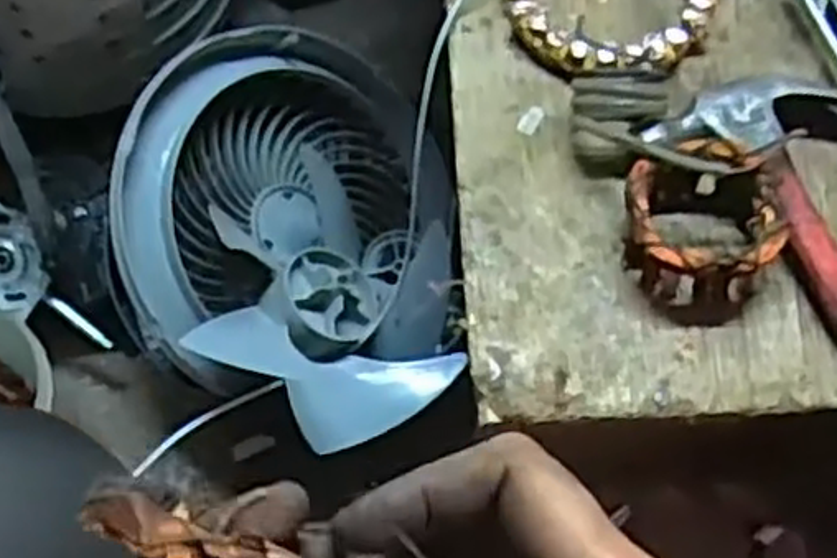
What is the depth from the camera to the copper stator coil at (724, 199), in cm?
47.1
